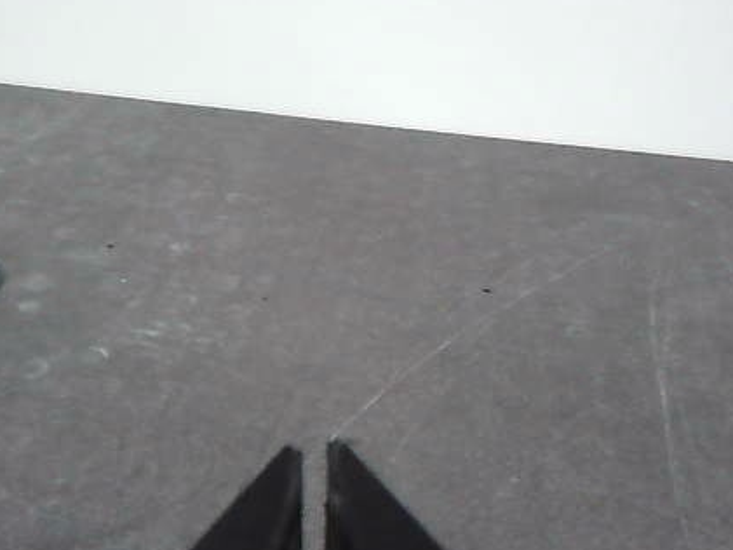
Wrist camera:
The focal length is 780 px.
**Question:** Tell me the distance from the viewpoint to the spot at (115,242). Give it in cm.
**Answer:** 47.1 centimetres

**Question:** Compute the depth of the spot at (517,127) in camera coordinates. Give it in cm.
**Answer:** 73.1 centimetres

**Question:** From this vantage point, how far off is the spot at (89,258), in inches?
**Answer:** 17.7 inches

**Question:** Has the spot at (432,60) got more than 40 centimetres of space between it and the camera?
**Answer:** yes

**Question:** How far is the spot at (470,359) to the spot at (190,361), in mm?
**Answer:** 140 millimetres

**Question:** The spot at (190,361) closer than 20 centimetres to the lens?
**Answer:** no

